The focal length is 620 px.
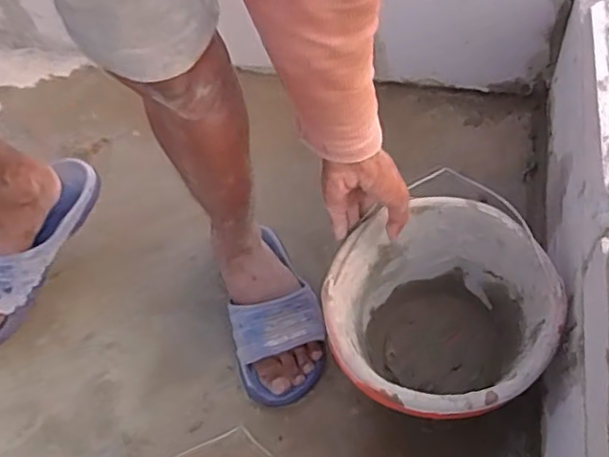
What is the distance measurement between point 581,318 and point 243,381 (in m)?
0.42

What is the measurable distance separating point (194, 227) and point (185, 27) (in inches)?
19.98

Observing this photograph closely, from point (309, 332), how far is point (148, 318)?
0.743 ft

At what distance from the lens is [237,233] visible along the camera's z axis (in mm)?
761

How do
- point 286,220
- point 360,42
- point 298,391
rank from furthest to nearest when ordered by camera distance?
point 286,220
point 298,391
point 360,42

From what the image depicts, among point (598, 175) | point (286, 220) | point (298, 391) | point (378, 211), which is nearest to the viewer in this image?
point (598, 175)

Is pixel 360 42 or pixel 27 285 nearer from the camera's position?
pixel 360 42

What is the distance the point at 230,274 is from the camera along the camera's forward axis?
2.591 ft

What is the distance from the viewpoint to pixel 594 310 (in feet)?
1.72

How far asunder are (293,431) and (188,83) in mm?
433

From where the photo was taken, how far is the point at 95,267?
933 millimetres

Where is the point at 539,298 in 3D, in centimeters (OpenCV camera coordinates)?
(25.4, 7.5, 63.6)

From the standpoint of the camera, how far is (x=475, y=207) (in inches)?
26.59

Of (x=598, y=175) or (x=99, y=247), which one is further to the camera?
(x=99, y=247)

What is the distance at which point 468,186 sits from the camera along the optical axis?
0.68 meters

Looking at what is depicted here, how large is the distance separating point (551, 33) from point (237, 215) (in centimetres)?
55.3

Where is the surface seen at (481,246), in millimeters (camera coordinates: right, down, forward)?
(202, 20, 686)

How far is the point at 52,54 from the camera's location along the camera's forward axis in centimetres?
116.8

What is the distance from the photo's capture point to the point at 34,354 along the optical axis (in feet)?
2.82

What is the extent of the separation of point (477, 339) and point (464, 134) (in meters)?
0.38

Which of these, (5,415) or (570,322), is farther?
(5,415)

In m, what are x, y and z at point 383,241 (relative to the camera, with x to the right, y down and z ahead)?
(0.091, 0.015, 0.695)

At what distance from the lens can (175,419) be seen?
2.538ft
